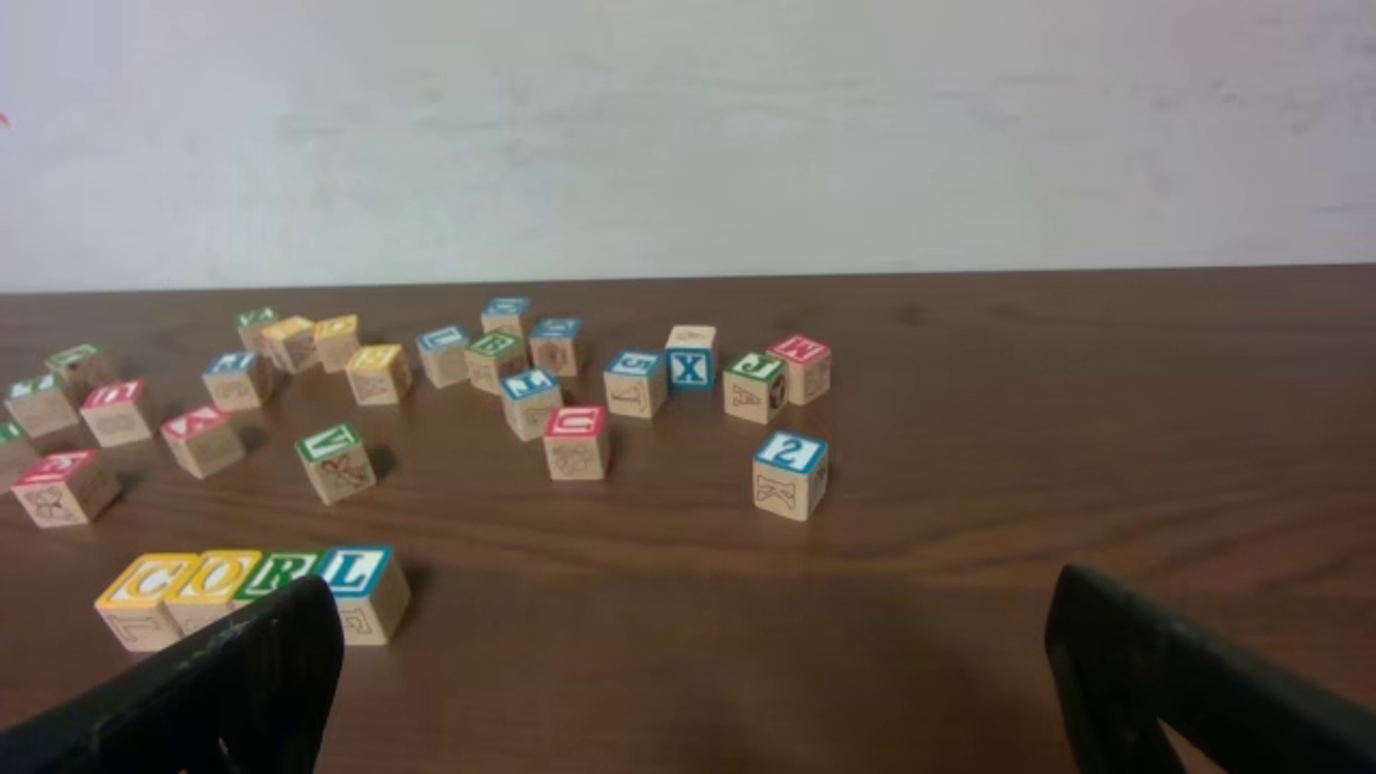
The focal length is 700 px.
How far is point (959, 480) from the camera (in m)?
0.37
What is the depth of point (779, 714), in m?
0.26
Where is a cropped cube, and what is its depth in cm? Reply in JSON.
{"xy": [637, 385], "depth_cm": 42.6}
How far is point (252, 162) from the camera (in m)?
0.61
